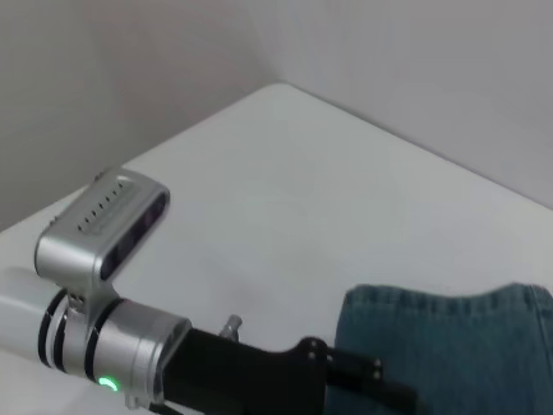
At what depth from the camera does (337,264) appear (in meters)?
0.708

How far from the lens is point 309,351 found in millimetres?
508

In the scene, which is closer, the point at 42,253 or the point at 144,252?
the point at 42,253

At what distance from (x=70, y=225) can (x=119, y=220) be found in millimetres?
30

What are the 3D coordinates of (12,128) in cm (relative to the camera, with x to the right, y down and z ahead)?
(-57.7, -17.3, 168.6)

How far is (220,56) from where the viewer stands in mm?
1135

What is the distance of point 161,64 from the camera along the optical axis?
1.382 m

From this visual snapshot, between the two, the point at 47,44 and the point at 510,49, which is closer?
the point at 510,49

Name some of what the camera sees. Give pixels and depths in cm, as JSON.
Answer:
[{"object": "straight hem", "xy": [439, 300], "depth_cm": 62.5}]

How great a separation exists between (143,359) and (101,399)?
0.190m

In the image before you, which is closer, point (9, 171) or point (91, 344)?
point (91, 344)

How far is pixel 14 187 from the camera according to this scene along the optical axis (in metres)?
1.763

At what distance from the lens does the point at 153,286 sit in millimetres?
761

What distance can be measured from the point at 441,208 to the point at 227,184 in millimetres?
254

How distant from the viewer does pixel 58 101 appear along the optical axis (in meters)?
1.706

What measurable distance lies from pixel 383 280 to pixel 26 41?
1.186m

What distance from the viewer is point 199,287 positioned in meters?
0.739

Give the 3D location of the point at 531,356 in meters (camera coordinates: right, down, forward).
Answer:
(0.181, 0.106, 0.555)
